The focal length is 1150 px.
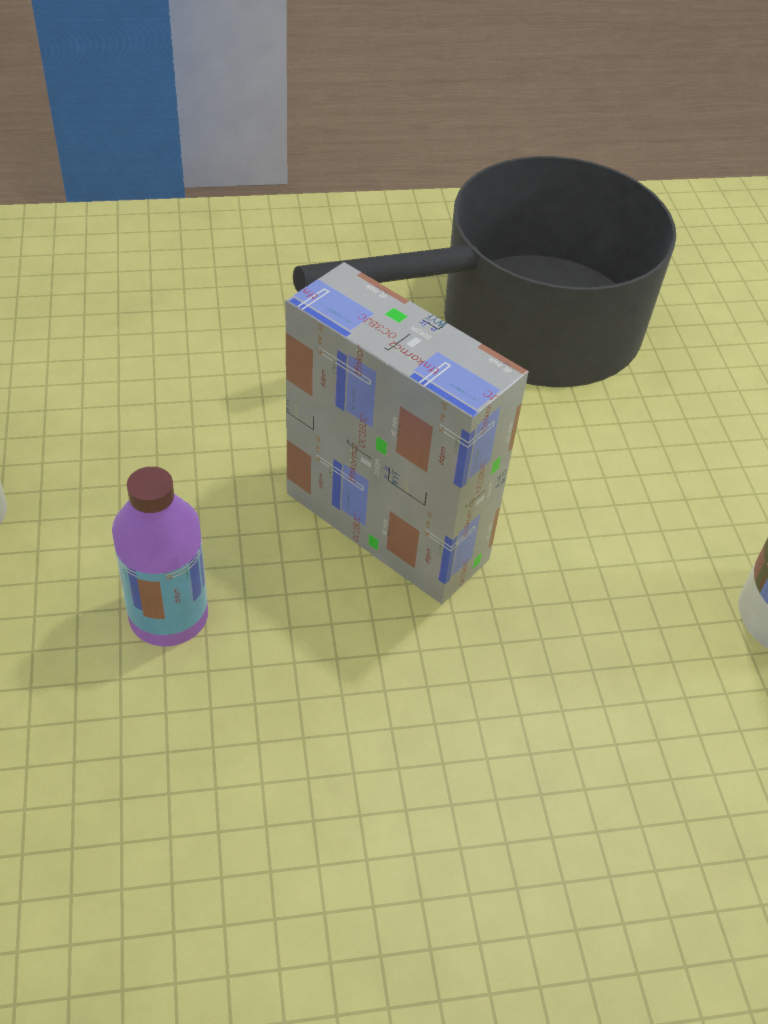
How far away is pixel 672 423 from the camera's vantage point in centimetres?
103.4

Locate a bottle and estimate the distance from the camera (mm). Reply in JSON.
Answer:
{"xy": [160, 560], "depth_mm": 773}

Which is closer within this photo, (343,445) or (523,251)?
(343,445)

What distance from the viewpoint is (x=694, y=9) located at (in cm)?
308.4

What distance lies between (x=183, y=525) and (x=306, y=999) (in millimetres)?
309

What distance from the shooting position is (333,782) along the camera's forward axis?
0.79 metres

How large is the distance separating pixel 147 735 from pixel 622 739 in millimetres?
335

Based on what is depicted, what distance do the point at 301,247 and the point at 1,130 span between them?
1646 mm

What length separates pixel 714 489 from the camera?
3.230 feet

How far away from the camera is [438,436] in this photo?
769mm

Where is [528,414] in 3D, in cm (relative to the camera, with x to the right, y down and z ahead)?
(12.9, -8.7, 103.1)

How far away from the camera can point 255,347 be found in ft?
3.50

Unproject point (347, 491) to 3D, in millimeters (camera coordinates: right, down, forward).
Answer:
(-28, -16, 886)

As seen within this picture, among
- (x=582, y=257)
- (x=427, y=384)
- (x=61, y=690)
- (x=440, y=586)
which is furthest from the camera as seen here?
(x=582, y=257)

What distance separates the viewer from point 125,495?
3.089ft

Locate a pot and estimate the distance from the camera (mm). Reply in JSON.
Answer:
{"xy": [549, 244], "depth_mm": 1166}

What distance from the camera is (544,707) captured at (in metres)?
0.83

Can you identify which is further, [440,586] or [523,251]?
[523,251]

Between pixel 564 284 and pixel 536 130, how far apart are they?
164.2cm
